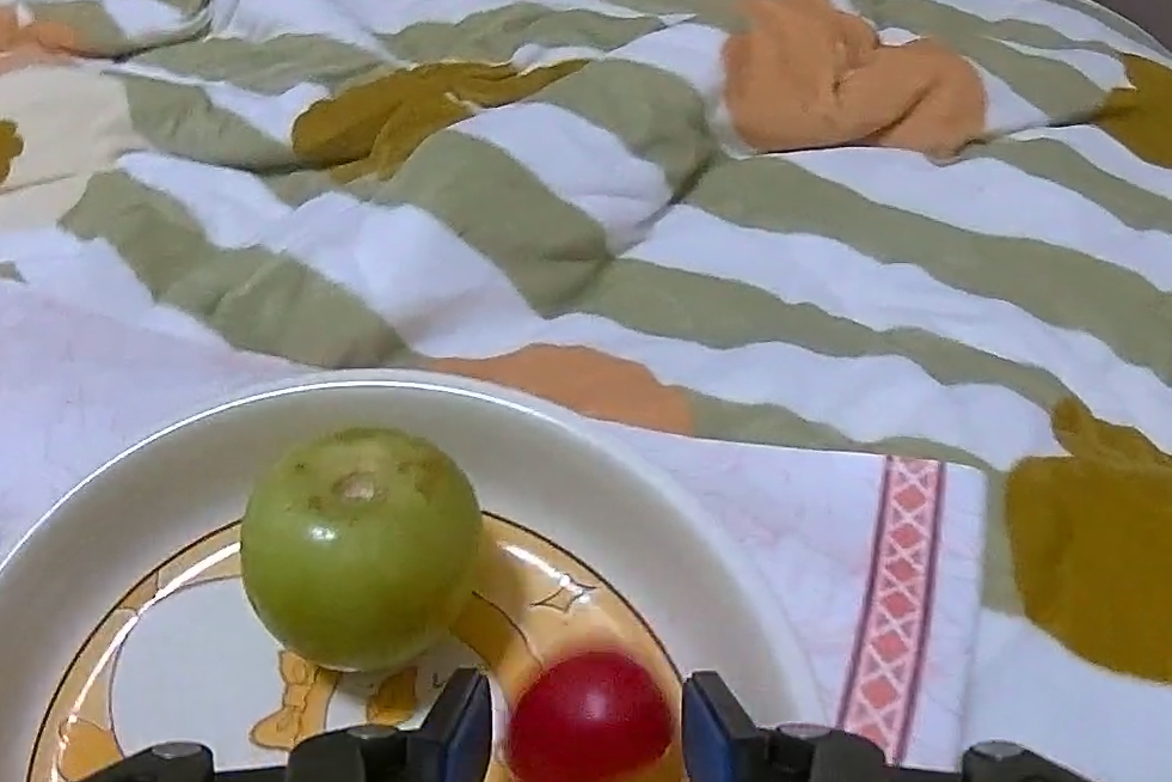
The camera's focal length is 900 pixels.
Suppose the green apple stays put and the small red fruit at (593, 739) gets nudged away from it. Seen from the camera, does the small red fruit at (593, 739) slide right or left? right
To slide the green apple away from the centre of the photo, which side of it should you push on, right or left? right
